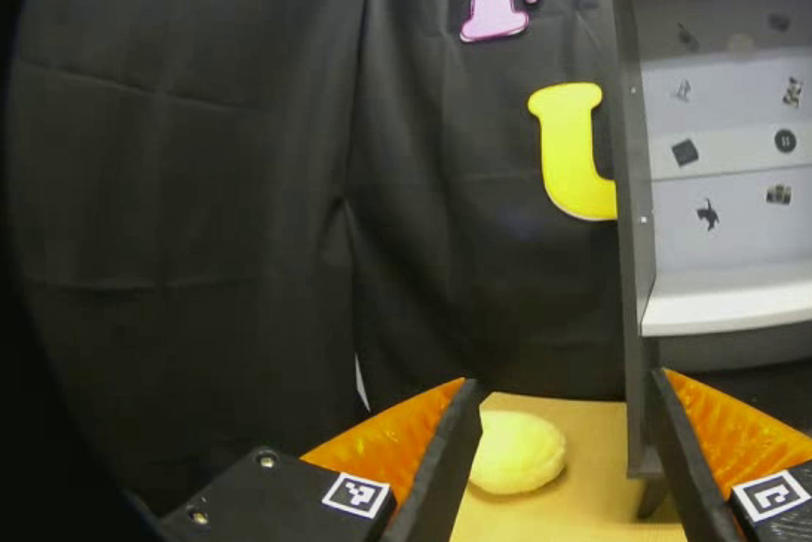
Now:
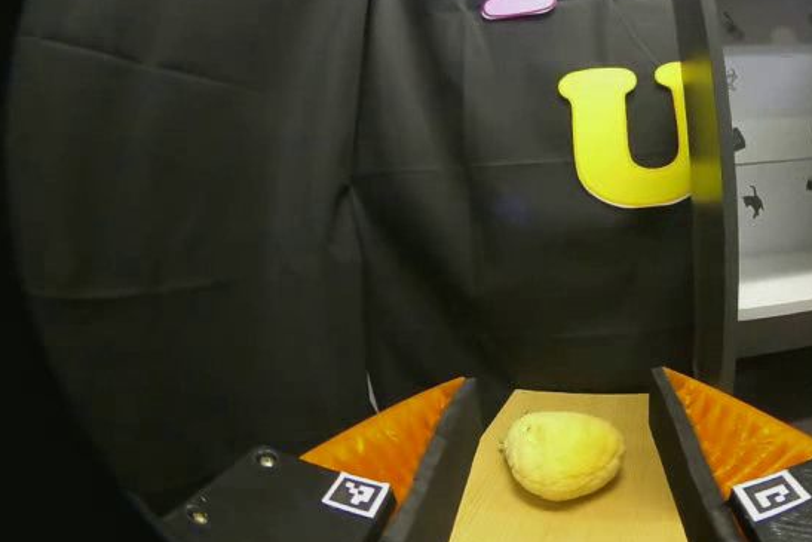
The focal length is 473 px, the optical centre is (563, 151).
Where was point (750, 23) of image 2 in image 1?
[705, 31]
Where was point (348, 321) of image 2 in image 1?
[340, 324]
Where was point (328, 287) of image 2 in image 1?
[322, 292]
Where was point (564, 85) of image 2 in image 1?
[534, 102]
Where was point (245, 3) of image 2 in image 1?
[241, 35]
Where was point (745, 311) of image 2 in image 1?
[647, 321]
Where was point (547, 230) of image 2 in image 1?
[518, 241]
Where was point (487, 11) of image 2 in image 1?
[464, 33]
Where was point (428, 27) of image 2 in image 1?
[413, 50]
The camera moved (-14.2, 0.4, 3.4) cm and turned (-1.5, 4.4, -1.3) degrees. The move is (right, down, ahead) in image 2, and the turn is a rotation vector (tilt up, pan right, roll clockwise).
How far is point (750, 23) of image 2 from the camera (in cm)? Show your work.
Match in image 1: (705, 31)
Lens distortion: too large to triangulate
Depth by eye ≈ 71.3 cm
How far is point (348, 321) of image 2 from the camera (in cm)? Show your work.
Match in image 1: (340, 324)
Lens distortion: too large to triangulate
Depth by eye ≈ 91.1 cm
